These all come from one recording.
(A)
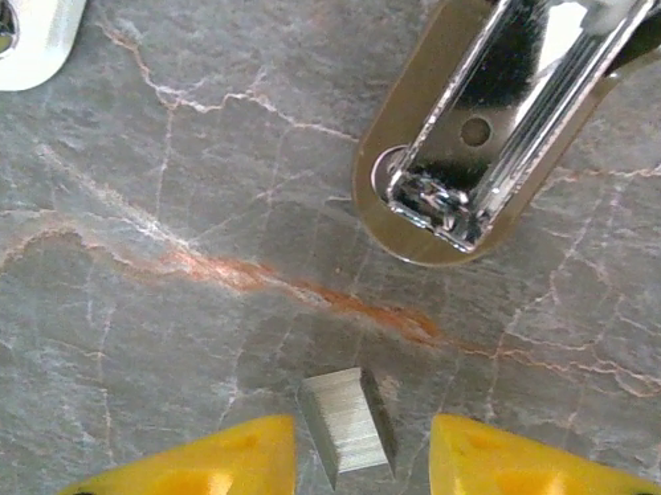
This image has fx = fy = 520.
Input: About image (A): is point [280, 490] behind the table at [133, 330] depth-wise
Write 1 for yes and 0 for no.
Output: 0
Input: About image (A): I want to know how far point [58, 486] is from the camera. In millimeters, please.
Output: About 117 mm.
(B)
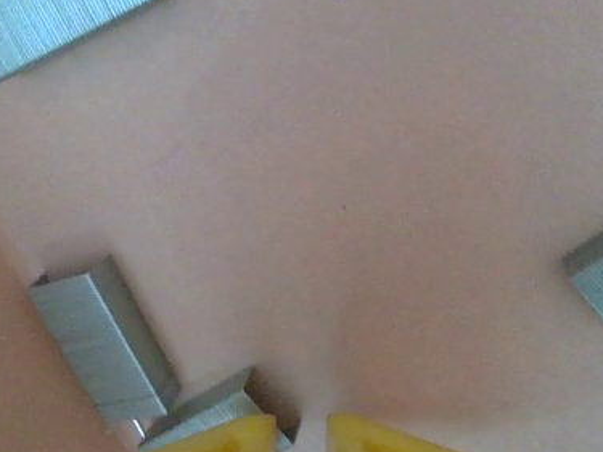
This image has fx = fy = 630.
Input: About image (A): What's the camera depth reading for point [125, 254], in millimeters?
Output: The camera is 98 mm from point [125, 254].
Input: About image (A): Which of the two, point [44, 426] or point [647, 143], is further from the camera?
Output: I think point [44, 426].
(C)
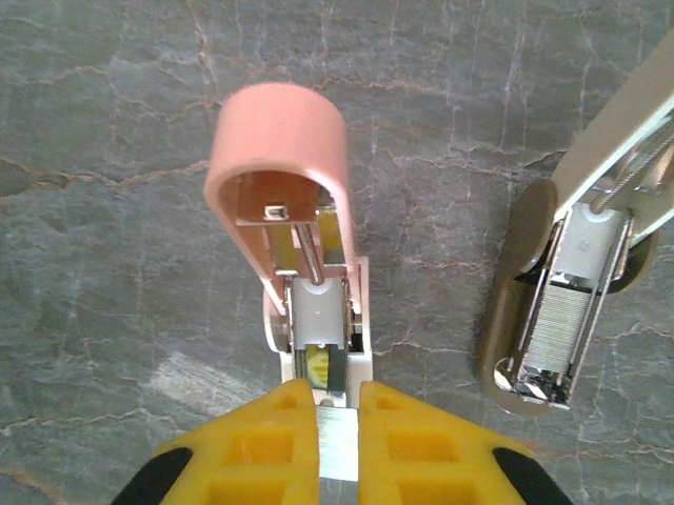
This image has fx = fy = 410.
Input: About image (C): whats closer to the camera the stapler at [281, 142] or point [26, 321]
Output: The stapler at [281, 142] is nearer the lens.
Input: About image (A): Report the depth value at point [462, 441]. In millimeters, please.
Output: Roughly 78 mm from the viewpoint.
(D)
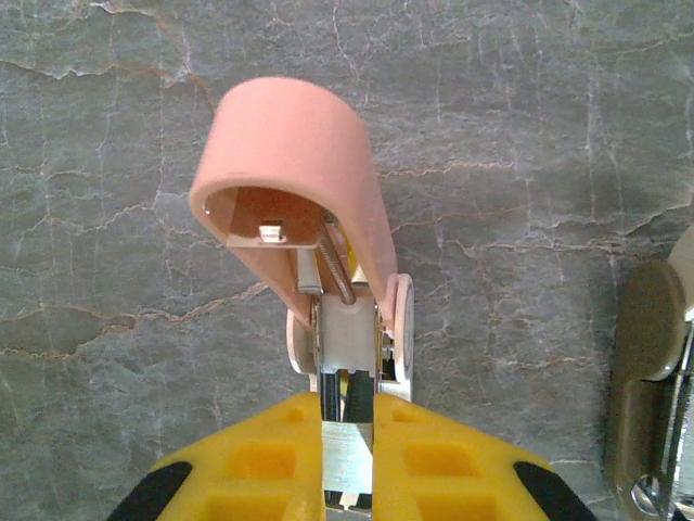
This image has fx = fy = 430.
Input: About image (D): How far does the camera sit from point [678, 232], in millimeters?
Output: 101 mm.
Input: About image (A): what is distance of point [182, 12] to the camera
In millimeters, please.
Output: Approximately 83 mm.
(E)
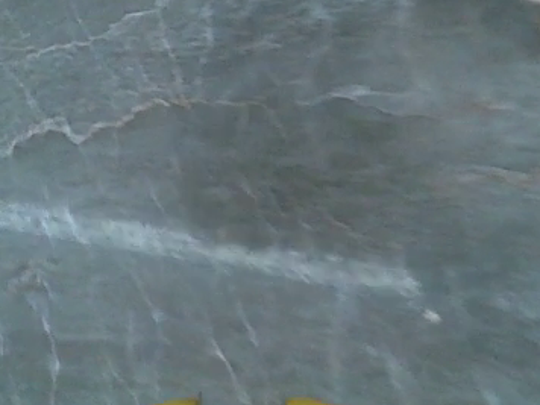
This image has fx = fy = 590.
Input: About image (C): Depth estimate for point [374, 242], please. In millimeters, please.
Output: About 127 mm.
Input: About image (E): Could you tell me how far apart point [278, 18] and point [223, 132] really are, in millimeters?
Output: About 27 mm.
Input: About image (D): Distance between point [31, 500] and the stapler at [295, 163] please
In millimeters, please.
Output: That's roughly 176 mm.
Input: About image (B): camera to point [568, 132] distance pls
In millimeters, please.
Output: Close to 74 mm.
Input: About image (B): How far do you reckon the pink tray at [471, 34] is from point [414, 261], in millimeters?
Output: Close to 31 mm.
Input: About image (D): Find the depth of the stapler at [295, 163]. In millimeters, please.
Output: Around 50 mm.
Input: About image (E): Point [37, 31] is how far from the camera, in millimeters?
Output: 125 mm from the camera.
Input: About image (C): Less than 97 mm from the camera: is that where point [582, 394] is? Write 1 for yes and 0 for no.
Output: 0
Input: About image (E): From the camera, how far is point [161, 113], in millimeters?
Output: Roughly 129 mm.
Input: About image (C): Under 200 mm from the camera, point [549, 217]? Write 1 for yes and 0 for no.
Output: 1
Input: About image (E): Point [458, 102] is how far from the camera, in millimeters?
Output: Estimated at 126 mm.
